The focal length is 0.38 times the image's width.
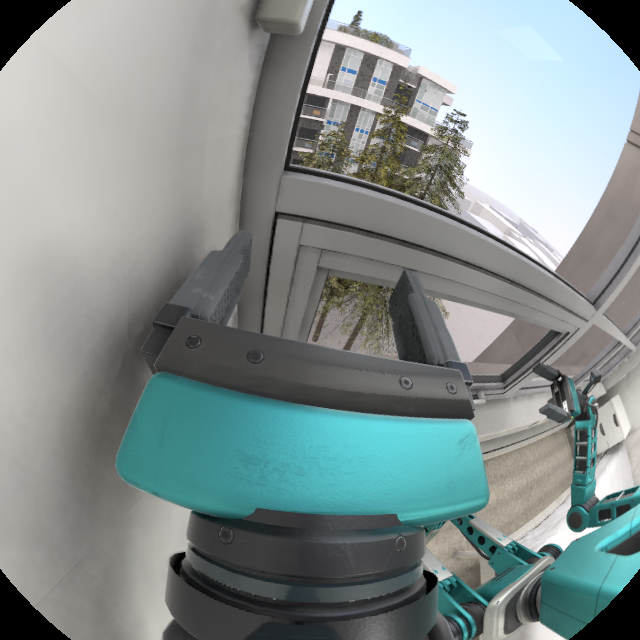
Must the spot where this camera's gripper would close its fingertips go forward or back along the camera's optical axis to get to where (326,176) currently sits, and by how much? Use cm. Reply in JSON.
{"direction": "forward", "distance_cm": 7.9}

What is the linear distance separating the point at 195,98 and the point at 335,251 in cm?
22.2

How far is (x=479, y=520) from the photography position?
1.251ft

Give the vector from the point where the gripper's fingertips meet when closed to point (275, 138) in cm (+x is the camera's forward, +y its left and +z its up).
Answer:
(2.8, 4.5, 13.3)

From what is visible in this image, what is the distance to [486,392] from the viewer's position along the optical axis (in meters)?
0.645

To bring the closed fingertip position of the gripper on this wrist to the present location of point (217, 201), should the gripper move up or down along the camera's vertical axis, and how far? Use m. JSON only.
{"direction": "up", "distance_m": 0.053}

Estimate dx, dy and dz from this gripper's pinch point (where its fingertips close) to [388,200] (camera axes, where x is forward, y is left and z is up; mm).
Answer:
(80, -69, 93)

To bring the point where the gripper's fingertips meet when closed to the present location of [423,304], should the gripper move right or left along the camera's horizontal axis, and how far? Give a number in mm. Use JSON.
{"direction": "right", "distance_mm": 50}

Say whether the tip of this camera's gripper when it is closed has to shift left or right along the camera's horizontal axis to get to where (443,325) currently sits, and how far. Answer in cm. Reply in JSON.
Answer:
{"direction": "right", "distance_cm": 5.7}

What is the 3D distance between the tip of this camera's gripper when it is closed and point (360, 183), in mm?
149

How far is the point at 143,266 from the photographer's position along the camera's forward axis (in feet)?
0.248

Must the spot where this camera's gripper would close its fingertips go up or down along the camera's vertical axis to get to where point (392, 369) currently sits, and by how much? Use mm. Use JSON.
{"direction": "down", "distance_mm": 47}

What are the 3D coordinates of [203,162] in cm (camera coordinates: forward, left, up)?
(10.5, 6.4, 8.7)

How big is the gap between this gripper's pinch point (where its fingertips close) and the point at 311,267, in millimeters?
144

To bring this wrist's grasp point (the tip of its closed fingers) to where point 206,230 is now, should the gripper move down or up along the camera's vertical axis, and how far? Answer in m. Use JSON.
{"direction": "up", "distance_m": 0.027}

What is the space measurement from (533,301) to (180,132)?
0.530m

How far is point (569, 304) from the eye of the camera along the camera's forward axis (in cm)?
35.0

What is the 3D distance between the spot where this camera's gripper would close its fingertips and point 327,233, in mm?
119

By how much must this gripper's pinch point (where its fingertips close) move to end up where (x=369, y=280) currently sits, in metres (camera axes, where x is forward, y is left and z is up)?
(0.170, -0.063, 0.020)
